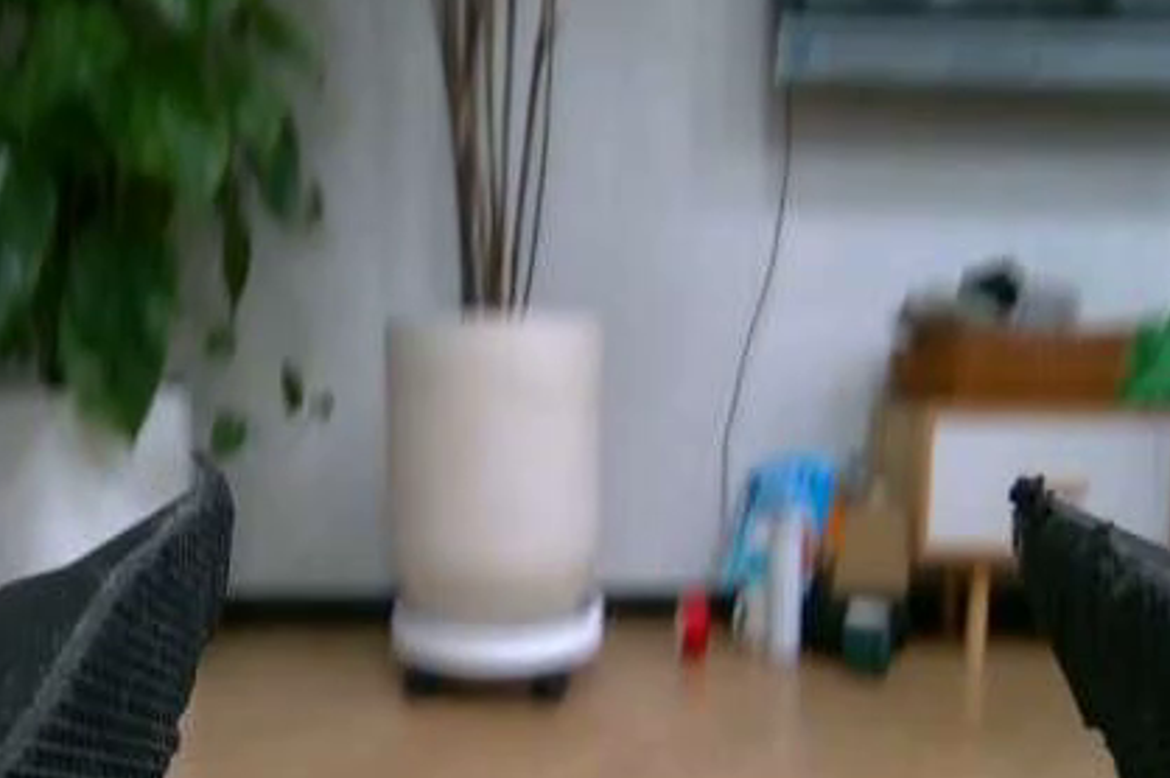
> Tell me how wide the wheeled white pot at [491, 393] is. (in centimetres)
36.5 centimetres wide.
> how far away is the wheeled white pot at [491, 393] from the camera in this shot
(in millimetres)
I'd estimate 1524 millimetres.
